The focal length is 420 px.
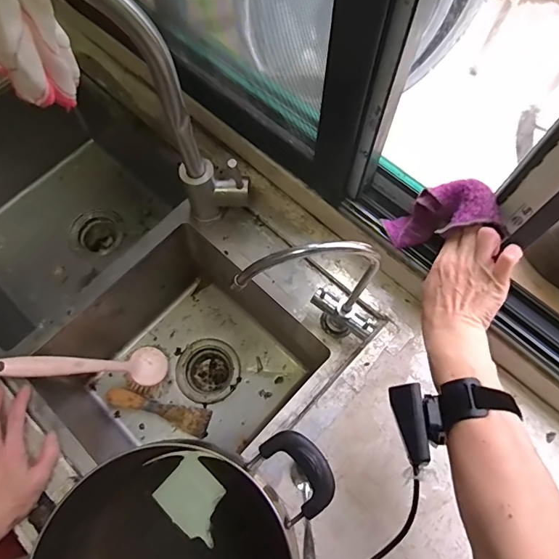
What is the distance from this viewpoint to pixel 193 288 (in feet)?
2.559

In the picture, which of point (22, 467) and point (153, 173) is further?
point (153, 173)

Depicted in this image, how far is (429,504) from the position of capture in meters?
0.492

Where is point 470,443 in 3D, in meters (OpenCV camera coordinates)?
(0.150, 0.128, 0.331)

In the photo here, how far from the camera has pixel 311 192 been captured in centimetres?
59.6

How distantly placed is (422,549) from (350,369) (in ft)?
0.702

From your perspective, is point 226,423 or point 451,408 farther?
point 226,423

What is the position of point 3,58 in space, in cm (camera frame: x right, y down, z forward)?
(-23.5, -18.8, 35.9)

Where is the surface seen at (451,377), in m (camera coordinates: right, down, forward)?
(0.152, 0.087, 0.378)

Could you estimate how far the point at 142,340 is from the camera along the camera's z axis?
0.743 m

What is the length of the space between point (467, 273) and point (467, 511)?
0.704 feet

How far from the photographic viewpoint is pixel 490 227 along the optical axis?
421 mm

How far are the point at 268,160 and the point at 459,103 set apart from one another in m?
0.390

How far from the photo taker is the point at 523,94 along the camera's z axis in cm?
70.3

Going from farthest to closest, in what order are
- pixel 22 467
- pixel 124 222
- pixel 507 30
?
pixel 124 222
pixel 507 30
pixel 22 467

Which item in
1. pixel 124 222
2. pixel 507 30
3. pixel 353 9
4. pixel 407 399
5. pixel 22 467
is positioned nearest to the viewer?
pixel 353 9

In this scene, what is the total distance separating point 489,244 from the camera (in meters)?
0.417

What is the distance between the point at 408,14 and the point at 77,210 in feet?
2.382

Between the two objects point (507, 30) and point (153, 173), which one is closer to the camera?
point (507, 30)

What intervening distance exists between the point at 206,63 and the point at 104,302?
364 millimetres

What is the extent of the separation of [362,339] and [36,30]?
0.474 metres

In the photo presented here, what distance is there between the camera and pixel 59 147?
3.246ft

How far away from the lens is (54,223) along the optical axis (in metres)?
0.837
